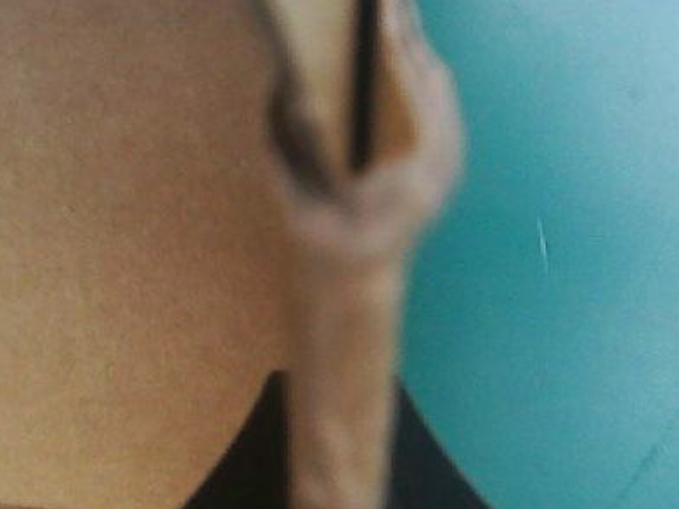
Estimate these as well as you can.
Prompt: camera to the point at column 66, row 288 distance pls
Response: Around 17.9cm

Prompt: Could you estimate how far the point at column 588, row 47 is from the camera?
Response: Around 18.2cm

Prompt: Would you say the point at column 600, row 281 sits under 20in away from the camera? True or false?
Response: True

